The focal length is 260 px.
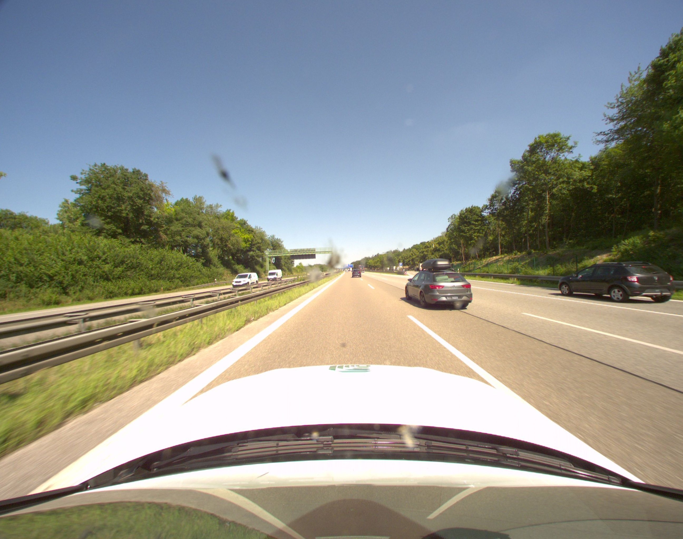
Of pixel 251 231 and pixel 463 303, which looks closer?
pixel 463 303

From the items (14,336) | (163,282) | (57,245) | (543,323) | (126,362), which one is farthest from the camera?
(163,282)

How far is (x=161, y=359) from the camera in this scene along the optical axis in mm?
4164

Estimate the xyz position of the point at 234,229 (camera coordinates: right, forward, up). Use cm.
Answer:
(-2823, 6452, 965)

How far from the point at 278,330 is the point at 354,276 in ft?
138

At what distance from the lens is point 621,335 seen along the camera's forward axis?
555 centimetres

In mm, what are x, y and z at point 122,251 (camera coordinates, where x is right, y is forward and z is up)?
(-28009, 32009, 1969)

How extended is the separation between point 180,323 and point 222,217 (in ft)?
213

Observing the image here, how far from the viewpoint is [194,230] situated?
1857 inches

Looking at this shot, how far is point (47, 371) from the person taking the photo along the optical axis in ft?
9.86

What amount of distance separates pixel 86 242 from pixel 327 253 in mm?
55262

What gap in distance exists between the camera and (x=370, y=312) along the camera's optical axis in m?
9.42

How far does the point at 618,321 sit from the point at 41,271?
3765 centimetres

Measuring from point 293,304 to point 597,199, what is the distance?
168 feet

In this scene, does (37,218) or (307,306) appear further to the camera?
(37,218)

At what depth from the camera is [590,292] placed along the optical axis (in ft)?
37.8

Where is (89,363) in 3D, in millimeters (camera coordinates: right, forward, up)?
(-3957, 3943, -1457)

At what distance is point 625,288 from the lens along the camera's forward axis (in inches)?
395

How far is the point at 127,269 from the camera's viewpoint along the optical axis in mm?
30641

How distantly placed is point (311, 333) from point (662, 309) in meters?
12.0

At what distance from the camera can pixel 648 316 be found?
7617 millimetres

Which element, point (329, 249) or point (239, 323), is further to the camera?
point (329, 249)

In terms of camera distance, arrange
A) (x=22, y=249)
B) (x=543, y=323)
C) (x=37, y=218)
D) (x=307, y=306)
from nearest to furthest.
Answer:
1. (x=543, y=323)
2. (x=307, y=306)
3. (x=22, y=249)
4. (x=37, y=218)
